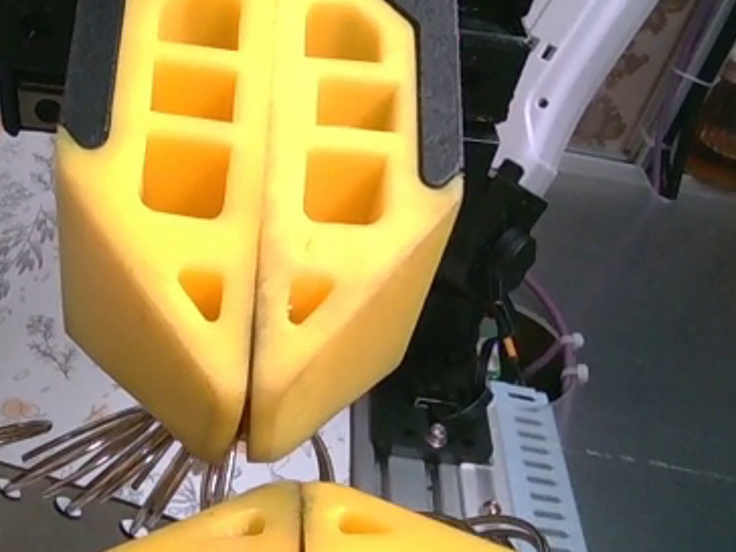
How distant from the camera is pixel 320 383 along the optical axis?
3.63 inches

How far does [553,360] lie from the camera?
558 millimetres

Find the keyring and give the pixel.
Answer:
(94, 464)

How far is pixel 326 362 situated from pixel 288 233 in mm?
15

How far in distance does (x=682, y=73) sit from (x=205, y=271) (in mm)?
743

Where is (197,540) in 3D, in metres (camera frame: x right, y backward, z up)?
(-0.016, -0.075, -0.025)

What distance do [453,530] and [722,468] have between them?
499 mm

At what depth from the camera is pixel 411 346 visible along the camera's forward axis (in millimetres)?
503

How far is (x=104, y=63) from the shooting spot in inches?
3.73

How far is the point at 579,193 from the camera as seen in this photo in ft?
2.433

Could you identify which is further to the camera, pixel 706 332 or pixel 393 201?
pixel 706 332

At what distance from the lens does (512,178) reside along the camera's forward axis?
1.410 feet

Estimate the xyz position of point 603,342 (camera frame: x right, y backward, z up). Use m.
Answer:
(0.167, -0.587, -0.047)

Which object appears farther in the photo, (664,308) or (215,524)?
(664,308)

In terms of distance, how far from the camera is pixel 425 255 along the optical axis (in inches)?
3.93

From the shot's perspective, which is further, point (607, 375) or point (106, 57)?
point (607, 375)

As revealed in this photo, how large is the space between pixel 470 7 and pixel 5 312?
41.2 centimetres

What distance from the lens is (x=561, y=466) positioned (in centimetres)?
49.3
